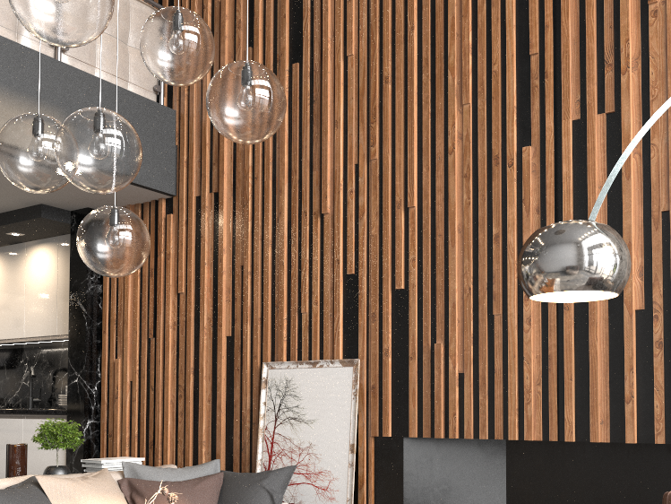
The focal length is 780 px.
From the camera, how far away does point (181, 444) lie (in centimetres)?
525

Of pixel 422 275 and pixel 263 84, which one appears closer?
pixel 263 84

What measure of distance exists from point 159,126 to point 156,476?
2.45 m

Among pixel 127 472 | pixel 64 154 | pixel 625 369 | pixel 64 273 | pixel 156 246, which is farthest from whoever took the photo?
pixel 64 273

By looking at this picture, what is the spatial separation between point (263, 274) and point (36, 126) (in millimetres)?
2714

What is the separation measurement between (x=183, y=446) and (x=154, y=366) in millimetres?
628

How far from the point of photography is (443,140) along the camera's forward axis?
176 inches

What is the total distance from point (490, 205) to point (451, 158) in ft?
1.17

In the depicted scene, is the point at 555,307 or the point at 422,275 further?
the point at 422,275

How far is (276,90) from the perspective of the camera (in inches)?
93.9

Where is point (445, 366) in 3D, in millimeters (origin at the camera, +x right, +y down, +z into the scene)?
(602, 620, 4229)

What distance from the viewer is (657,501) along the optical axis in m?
3.89

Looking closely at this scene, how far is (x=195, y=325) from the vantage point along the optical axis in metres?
5.36

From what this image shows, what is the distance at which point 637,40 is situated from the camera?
394cm

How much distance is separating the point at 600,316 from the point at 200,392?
8.81ft

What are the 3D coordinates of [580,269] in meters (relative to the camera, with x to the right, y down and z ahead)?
(0.67, 0.05, 2.13)

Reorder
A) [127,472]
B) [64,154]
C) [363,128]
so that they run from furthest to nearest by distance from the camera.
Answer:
1. [363,128]
2. [127,472]
3. [64,154]

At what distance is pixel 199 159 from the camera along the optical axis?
5.57m

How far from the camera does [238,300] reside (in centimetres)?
515

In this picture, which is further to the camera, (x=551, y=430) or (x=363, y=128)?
(x=363, y=128)

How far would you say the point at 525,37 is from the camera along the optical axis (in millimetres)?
4304

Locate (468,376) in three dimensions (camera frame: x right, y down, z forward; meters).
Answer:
(0.71, 0.66, 4.12)

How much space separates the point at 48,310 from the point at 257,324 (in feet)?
7.54
